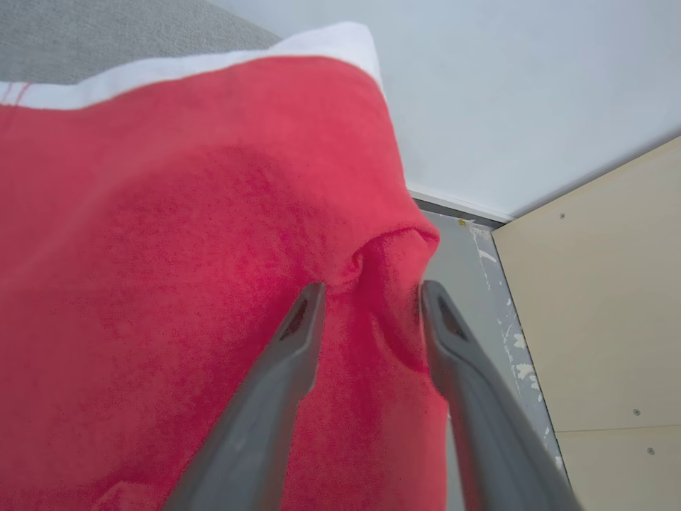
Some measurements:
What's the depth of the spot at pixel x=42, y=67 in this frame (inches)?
around 7.2 inches
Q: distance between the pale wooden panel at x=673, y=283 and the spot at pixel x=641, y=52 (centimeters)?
around 37.0 centimeters
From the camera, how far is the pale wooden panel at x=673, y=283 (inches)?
around 19.6 inches
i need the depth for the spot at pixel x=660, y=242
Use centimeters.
around 53.2 centimeters
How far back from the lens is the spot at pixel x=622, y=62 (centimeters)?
around 49.5 centimeters
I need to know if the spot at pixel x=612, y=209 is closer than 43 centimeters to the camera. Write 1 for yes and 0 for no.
0
